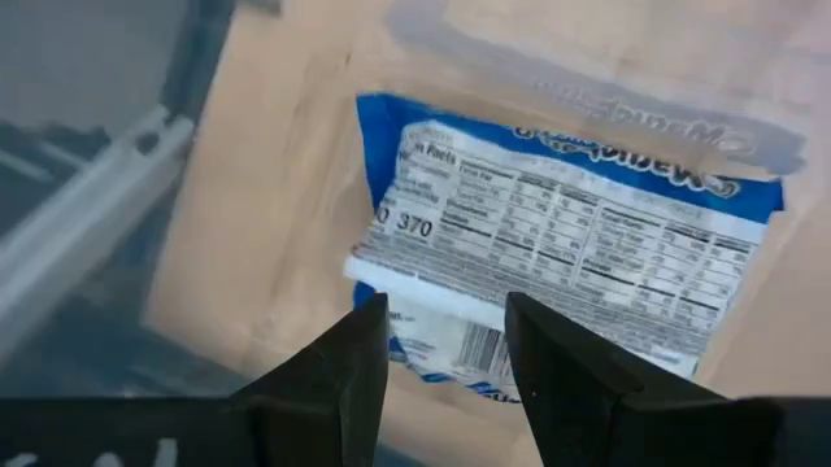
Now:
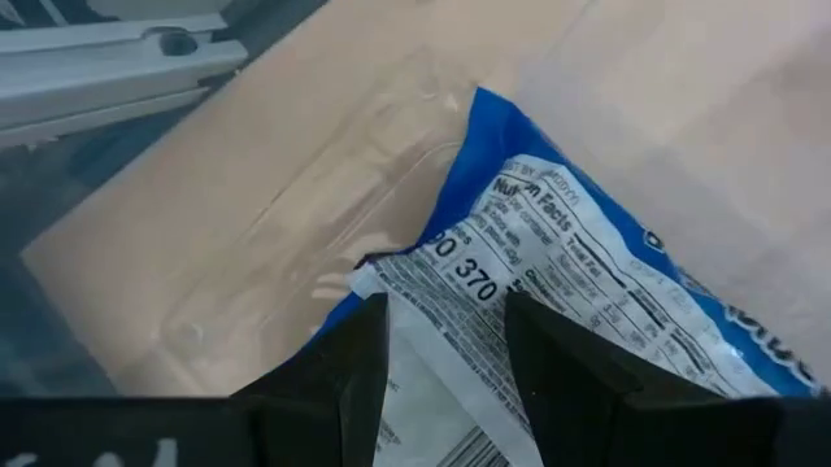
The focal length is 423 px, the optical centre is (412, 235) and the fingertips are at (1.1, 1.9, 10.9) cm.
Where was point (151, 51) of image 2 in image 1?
[135, 157]
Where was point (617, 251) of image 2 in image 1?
[496, 155]
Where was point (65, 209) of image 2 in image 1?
[147, 287]
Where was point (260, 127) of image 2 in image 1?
[229, 167]
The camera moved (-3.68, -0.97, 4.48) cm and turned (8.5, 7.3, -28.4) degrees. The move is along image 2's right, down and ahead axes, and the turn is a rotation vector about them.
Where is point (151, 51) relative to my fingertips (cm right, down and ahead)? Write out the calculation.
Match in image 1: (135, 157)
Lens distortion: small
Without the rotation = (135, 157) rotated by (-8.5, -7.3, 28.4) degrees = (128, 74)
Shift in x = 128 − 151 = -23 px
Pixels from centre = 128 − 412 = -284 px
Depth = (focal length × move right − pixels from centre × move ahead) / shift = (423 × (-3.68) − (-284) × 4.48) / (-23) = (-1556.64 − (-1272.32)) / (-23) = -284.32 / (-23) = 12.4 cm
Right of the camera ≈ -7.8 cm
Down from the camera ≈ -5.5 cm
From the fingertips = (right, down, depth) − fingertips = (-7.8, -5.5, 12.4) − (1.1, 1.9, 10.9) = (-8.9, -7.4, 1.5) cm
If I closed now, would that point be between the fingertips? no
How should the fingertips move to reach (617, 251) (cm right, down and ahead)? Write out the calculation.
Match in image 1: (496, 155)
Lens distortion: small
Without the rotation = (496, 155) rotated by (-8.5, -7.3, 28.4) degrees = (454, 252)
Shift in x = 454 − 617 = -163 px
Pixels from centre = 454 − 412 = 42 px
Depth = (focal length × move right − pixels from centre × move ahead) / shift = (423 × (-3.68) − 42 × 4.48) / (-163) = (-1556.64 − 188.16) / (-163) = -1744.8 / (-163) = 10.7 cm
Right of the camera = (x − centre x) × depth / focal length = (617 − 412) × 10.7 / 423 = 5.2 cm
Down from the camera = (y − centre y) × depth / focal length = (251 − 235) × 10.7 / 423 = 0.4 cm
From the fingertips = (right, down, depth) − fingertips = (5.2, 0.4, 10.7) − (1.1, 1.9, 10.9) = (4.1, -1.5, -0.2) cm
If I closed now, would that point be between the fingertips? maybe
